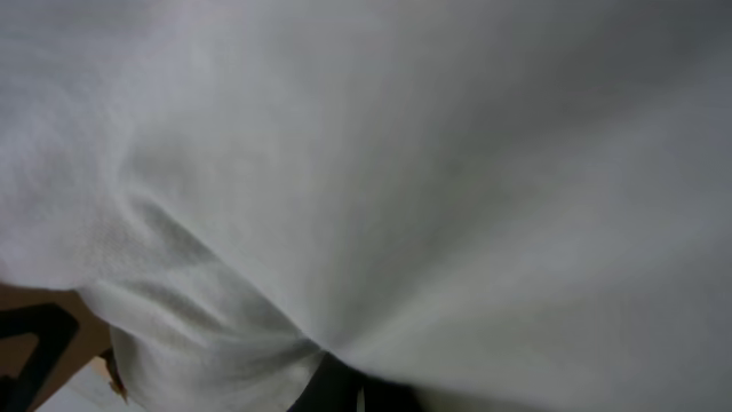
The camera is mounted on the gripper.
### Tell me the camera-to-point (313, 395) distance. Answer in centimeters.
around 5.8 cm

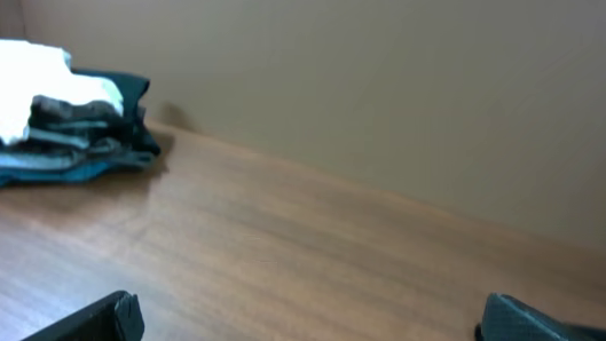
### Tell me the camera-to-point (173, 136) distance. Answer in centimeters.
around 76.8 cm

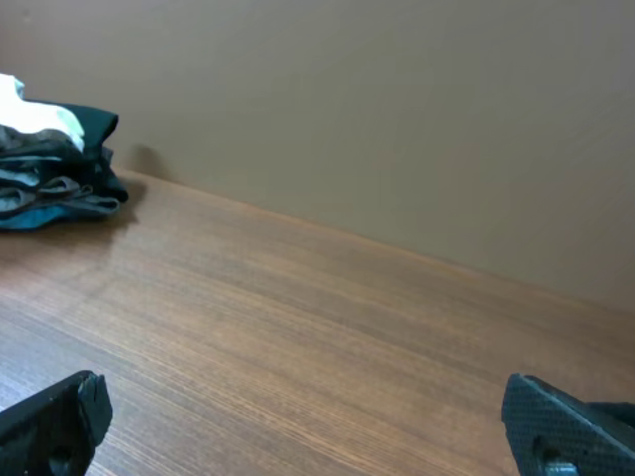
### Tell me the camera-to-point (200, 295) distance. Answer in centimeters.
around 45.3 cm

